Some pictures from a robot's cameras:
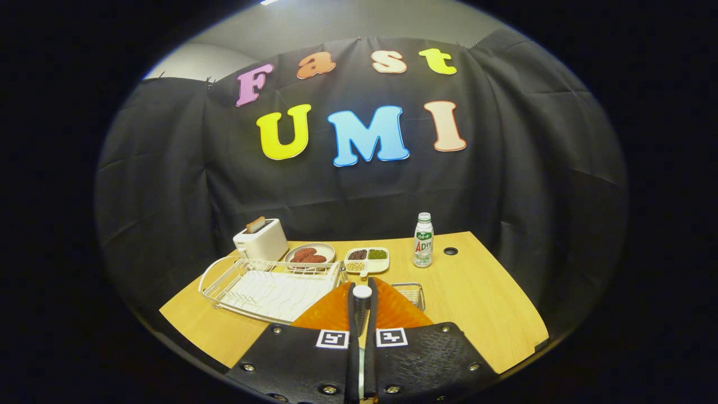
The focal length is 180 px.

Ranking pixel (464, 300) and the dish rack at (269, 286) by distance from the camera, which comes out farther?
The dish rack at (269, 286)
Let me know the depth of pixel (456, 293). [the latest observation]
39.1 centimetres
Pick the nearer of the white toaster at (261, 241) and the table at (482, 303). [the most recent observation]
The table
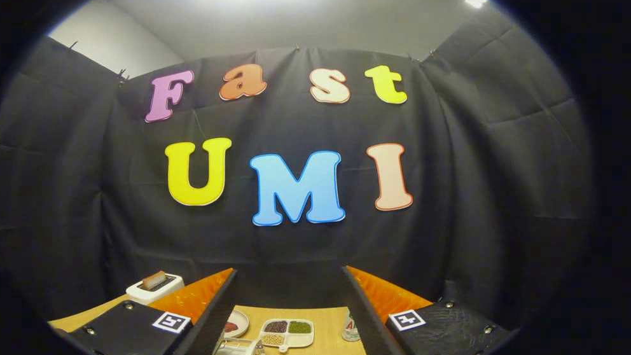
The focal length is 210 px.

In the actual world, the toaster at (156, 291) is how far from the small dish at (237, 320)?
28.1 centimetres
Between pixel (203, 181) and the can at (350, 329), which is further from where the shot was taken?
Pixel (203, 181)
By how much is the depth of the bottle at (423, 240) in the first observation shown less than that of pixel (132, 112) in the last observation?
18.0 centimetres
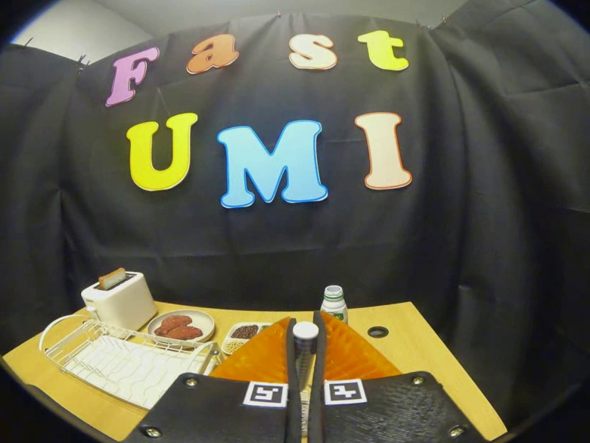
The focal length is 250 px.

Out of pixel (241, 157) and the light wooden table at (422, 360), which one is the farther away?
Pixel (241, 157)
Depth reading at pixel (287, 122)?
73.2 centimetres
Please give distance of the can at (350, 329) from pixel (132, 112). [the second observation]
132.3 centimetres
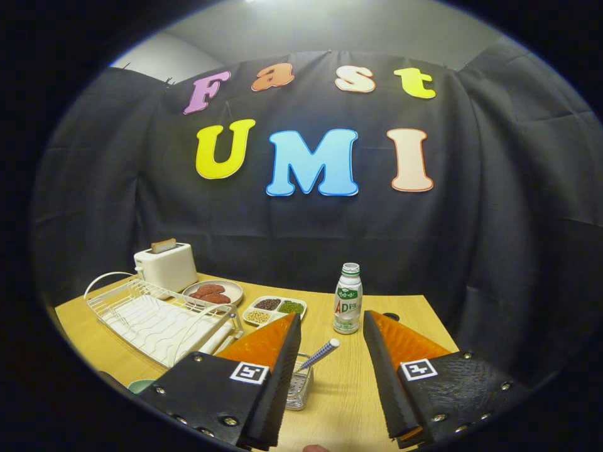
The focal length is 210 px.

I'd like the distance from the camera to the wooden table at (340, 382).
25.1 centimetres
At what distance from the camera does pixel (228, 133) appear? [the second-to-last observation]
73.5 centimetres
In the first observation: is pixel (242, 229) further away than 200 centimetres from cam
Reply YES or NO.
NO
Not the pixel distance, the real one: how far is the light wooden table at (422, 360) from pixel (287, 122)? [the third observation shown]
83.5 centimetres
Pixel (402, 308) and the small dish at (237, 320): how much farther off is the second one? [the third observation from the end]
40.1 centimetres
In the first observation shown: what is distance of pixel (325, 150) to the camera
77.4 centimetres
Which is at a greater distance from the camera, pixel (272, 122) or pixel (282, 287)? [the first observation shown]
Pixel (272, 122)
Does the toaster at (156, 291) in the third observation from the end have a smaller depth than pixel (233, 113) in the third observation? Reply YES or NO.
YES
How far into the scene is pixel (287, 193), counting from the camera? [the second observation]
74.0 centimetres
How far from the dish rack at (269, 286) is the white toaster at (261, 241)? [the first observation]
18.9 centimetres
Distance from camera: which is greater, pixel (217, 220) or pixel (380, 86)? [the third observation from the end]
Pixel (380, 86)
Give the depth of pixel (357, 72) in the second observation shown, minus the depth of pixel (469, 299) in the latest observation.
32.5 centimetres
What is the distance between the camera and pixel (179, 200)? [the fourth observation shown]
82.5 centimetres
